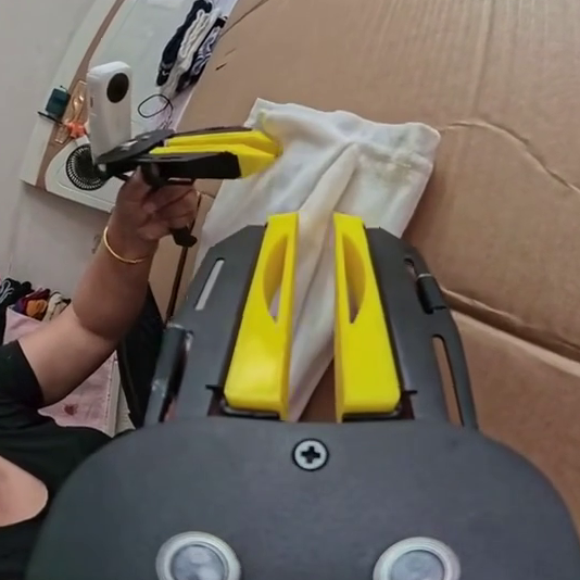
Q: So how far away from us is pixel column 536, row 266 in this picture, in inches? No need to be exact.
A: The depth is 8 inches.
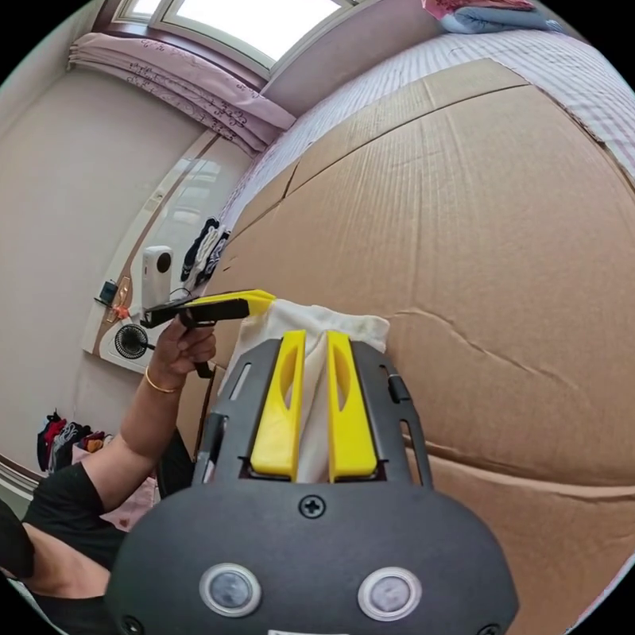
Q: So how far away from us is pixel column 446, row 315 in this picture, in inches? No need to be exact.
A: The depth is 12 inches.
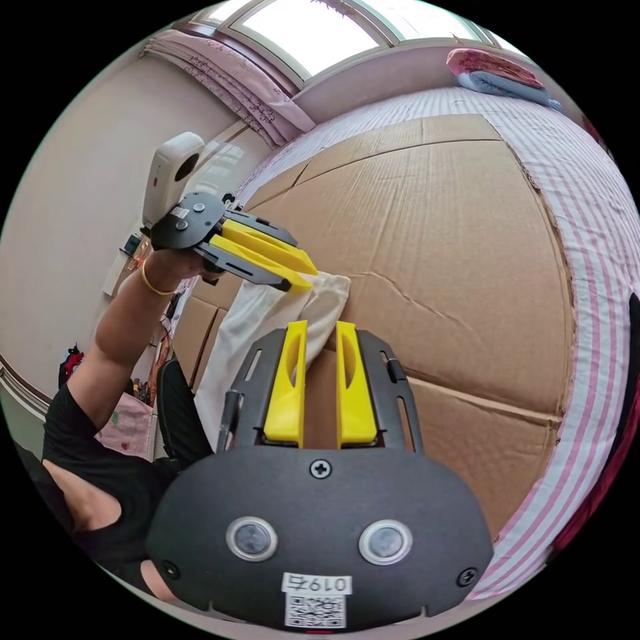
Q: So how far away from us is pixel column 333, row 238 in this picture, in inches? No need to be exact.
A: The depth is 22 inches.
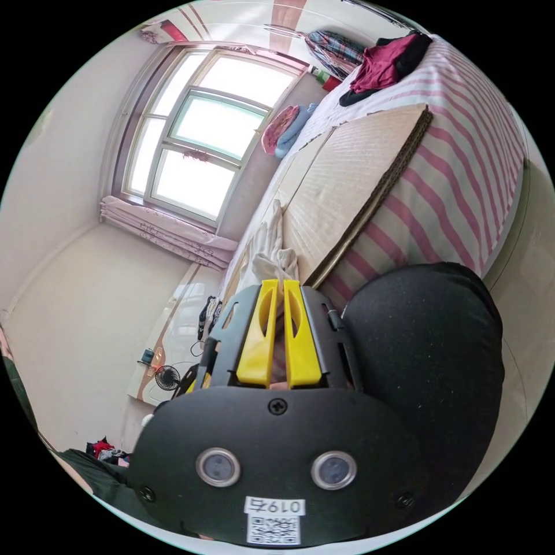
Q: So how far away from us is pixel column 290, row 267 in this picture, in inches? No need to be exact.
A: The depth is 16 inches.
